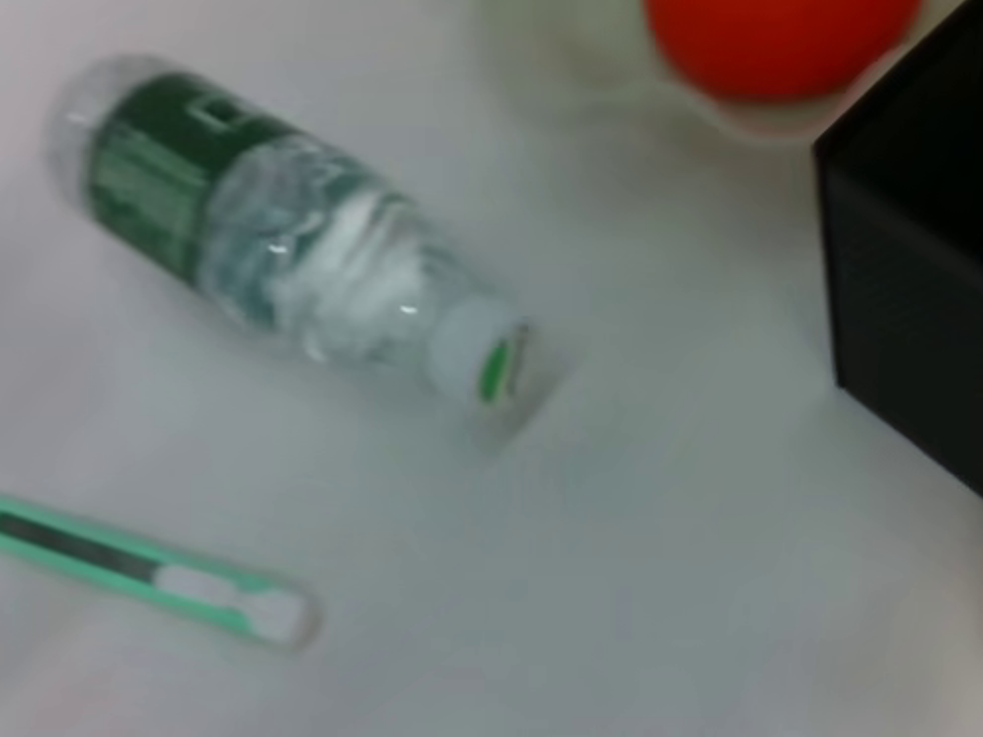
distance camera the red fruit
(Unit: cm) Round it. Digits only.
35
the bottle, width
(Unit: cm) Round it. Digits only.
6
